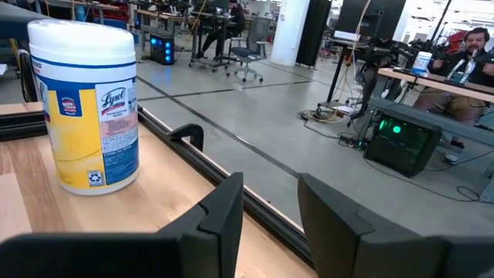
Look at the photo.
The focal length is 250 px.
To line the gripper up with the white cap at (67, 42), it needs to move 20 cm to the left.
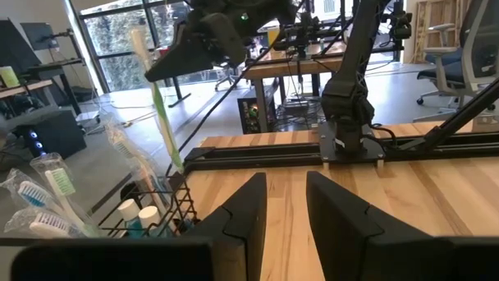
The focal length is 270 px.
To line the gripper up with the toothbrush at (34, 194), it needs to move 23 cm to the left.
